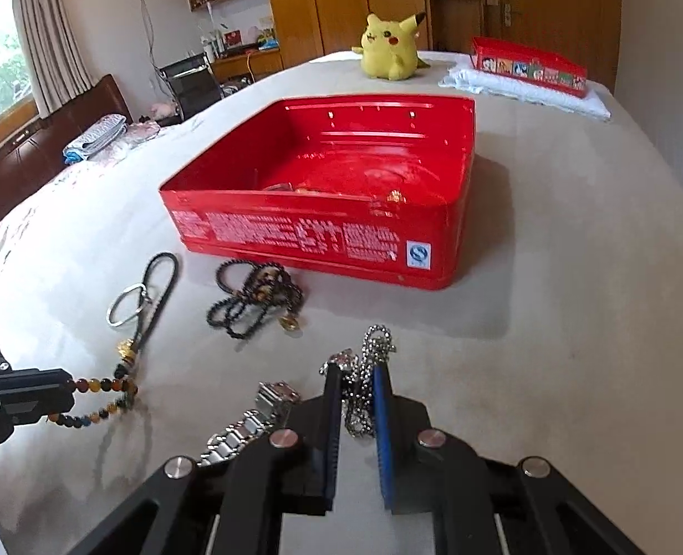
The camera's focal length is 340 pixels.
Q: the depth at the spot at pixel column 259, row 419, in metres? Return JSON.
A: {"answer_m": 0.173}
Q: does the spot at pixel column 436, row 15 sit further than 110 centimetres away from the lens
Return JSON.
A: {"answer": true}
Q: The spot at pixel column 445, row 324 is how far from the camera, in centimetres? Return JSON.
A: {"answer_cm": 20.5}
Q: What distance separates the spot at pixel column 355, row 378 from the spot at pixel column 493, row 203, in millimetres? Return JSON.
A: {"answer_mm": 234}
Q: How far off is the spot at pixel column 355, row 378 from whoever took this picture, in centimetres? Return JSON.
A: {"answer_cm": 12.4}
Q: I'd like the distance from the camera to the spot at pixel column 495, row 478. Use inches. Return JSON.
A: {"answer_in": 2.6}
